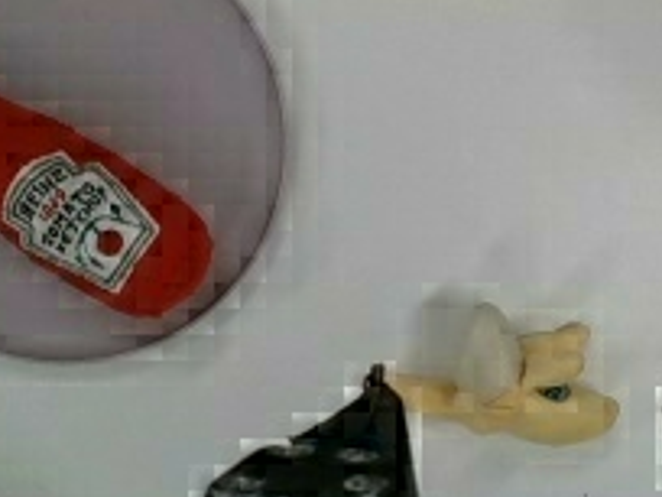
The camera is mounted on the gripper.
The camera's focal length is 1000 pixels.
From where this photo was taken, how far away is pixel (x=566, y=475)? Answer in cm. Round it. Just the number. 53
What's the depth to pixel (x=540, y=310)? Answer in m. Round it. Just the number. 0.54
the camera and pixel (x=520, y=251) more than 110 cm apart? No.
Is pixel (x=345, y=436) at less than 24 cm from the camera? Yes.
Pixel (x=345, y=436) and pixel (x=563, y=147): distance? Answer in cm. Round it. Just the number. 43
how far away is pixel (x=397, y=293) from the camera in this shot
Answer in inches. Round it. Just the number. 21
